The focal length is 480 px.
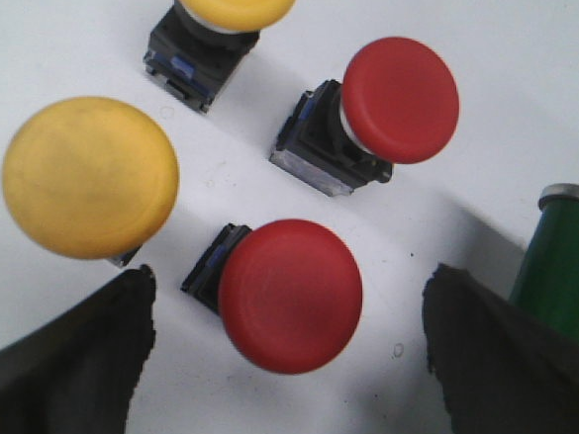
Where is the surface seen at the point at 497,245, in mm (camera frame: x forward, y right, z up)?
(237, 101, -14)

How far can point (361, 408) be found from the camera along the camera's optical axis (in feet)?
0.678

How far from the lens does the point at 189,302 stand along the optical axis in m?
0.189

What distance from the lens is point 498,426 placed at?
0.282 ft

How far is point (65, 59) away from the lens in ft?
0.600

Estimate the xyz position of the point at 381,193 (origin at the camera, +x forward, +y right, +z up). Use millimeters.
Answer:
(220, 42, 11)

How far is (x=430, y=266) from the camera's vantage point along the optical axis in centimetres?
22.4

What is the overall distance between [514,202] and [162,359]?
18.0cm

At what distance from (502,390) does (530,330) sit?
0.011m

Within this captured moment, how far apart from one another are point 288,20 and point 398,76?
0.092 metres

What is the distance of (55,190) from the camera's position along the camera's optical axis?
0.109 m

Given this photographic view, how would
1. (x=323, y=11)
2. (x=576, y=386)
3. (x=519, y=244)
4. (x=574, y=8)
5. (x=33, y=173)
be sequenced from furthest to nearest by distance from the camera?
(x=574, y=8), (x=519, y=244), (x=323, y=11), (x=33, y=173), (x=576, y=386)

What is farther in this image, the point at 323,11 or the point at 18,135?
the point at 323,11

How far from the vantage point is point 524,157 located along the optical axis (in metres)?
0.248

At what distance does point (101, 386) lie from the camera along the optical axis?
9.1cm

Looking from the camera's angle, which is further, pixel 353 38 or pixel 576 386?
pixel 353 38

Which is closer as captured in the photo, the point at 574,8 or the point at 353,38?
the point at 353,38

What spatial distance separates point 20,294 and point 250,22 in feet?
0.399

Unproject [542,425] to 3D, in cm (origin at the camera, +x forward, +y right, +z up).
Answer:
(7.4, 3.7, -3.1)

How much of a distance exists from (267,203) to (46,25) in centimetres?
10.8

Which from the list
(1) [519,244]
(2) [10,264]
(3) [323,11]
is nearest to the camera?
(2) [10,264]

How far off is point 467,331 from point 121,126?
89mm

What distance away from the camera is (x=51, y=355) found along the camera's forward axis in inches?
3.00
